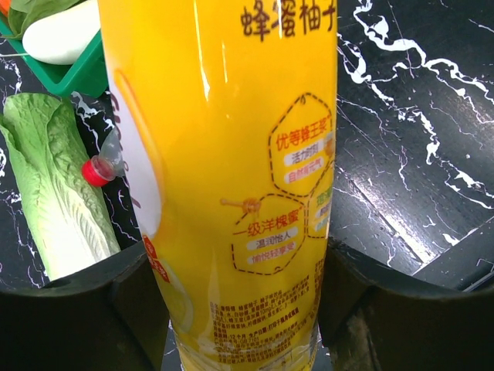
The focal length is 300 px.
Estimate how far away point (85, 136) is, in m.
0.39
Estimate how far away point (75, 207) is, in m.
0.31
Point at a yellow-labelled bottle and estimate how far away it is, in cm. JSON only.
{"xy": [231, 154], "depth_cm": 6.2}
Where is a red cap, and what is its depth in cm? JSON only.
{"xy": [94, 174], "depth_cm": 32.9}
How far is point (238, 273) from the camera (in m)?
0.07
